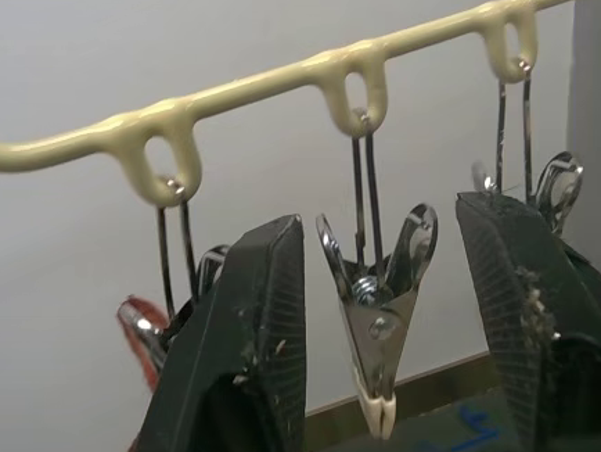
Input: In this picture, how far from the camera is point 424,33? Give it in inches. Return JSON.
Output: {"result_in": 4.5}
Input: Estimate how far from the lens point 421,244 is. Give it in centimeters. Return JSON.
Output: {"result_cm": 12.3}
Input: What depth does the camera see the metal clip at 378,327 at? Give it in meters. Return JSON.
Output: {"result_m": 0.138}
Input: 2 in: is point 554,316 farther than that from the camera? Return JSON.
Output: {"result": true}
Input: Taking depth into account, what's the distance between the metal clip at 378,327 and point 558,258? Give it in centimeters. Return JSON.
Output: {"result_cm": 7.1}
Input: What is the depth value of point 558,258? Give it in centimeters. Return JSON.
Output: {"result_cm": 7.3}
